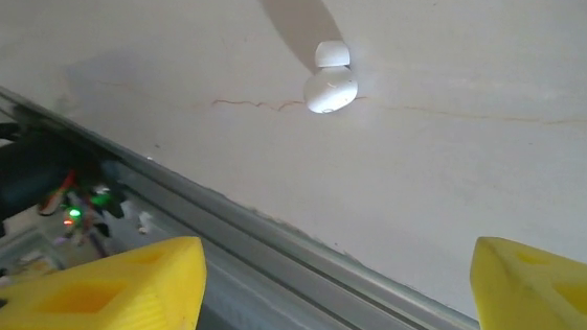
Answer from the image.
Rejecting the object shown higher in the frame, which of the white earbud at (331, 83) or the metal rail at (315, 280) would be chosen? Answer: the metal rail
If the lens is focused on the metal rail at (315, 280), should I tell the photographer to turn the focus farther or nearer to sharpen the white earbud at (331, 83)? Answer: nearer
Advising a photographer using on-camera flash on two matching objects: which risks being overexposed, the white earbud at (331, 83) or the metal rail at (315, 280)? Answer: the white earbud
